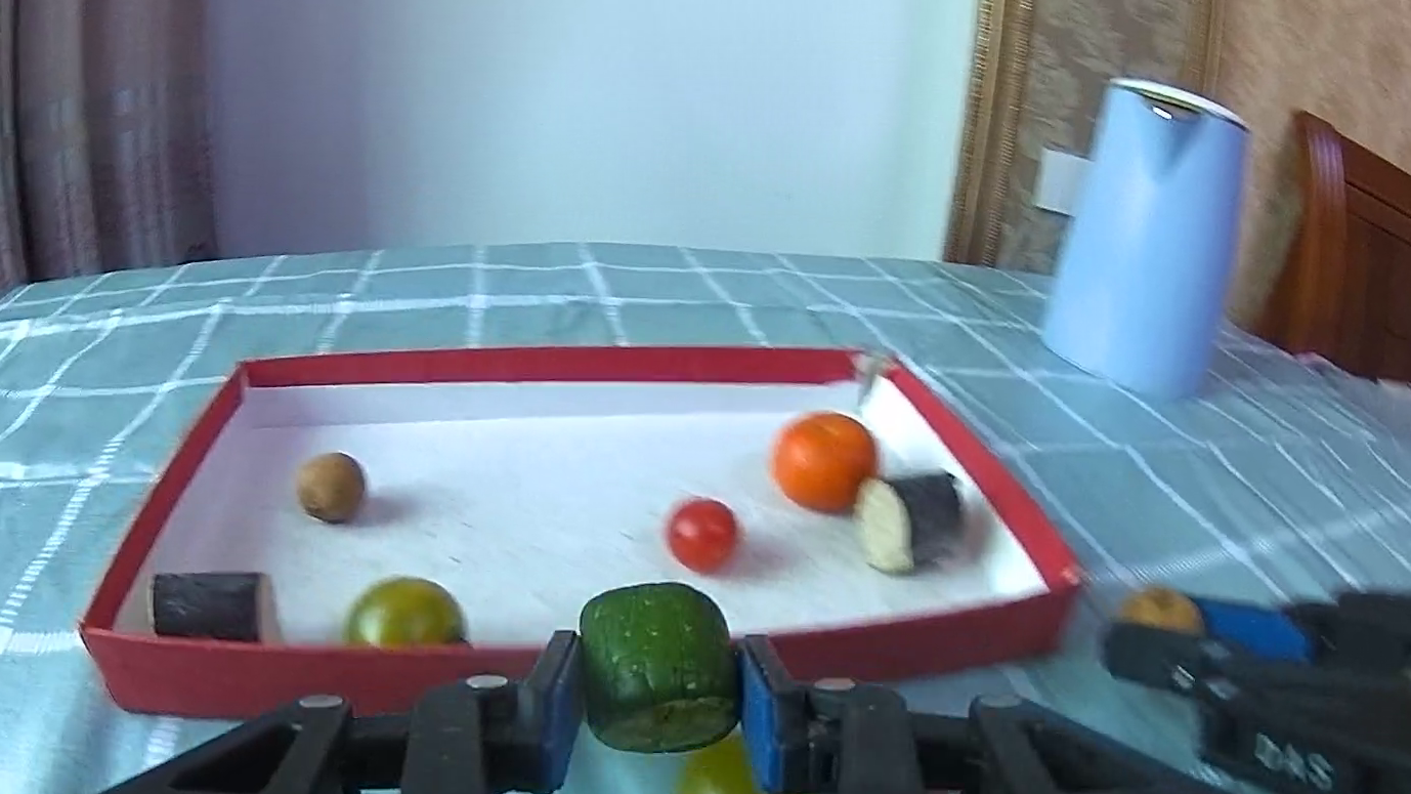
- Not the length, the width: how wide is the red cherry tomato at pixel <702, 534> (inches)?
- 1.0in
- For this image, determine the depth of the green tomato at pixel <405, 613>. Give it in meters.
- 0.192m
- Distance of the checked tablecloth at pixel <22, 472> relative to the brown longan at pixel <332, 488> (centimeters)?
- 18.8cm
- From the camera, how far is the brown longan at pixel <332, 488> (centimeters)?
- 26.0cm
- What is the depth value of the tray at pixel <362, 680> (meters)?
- 0.181m
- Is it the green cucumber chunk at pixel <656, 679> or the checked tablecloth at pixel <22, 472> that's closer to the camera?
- the green cucumber chunk
